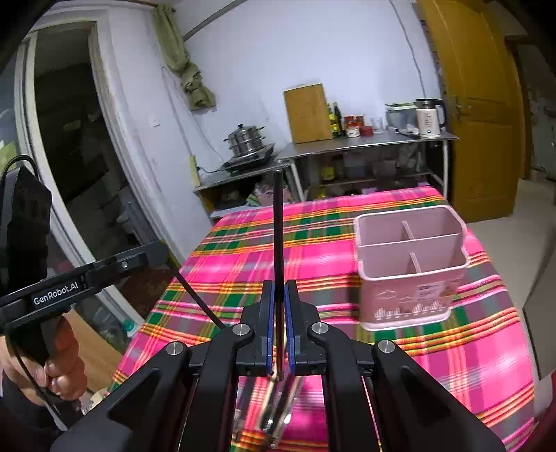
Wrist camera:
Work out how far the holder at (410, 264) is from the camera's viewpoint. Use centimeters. around 24.0 cm
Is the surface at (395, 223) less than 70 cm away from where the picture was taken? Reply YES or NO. YES
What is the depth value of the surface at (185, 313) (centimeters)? around 41.4 cm
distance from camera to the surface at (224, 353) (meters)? around 0.066 m
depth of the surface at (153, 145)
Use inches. around 44.2 in
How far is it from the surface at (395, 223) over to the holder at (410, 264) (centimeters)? around 6.4 cm
